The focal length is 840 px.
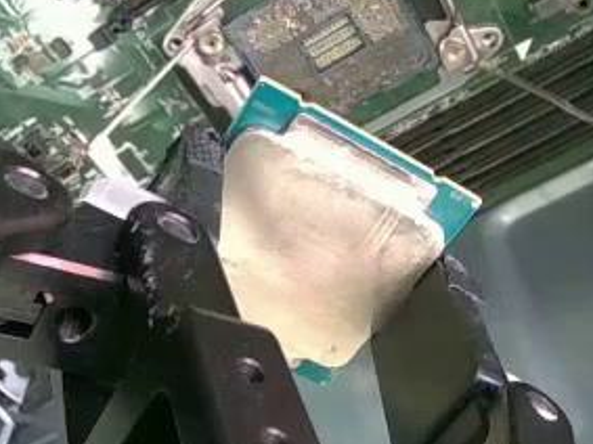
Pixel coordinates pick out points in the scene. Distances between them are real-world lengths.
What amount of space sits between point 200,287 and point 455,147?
22.7cm

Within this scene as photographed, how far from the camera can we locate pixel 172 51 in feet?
0.97

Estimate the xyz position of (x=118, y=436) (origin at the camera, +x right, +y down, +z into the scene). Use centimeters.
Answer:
(-2.0, 2.5, 9.3)

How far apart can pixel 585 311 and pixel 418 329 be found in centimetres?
14.2

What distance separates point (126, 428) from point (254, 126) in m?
0.06

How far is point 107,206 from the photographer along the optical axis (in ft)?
0.39

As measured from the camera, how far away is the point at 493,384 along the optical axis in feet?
0.41

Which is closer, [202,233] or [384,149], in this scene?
[202,233]

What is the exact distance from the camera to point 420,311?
149 millimetres

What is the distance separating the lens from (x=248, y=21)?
0.946ft

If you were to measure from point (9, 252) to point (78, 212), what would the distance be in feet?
0.06

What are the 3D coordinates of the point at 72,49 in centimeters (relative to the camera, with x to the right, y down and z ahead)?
(-7.9, -6.1, 29.5)

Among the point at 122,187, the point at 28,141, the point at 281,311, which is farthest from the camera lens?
the point at 28,141

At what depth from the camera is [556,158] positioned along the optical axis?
0.32 metres

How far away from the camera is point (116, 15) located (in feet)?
0.94

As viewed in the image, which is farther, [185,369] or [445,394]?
[445,394]

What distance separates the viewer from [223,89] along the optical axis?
0.30m

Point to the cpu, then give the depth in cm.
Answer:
(330,239), 14.8 cm
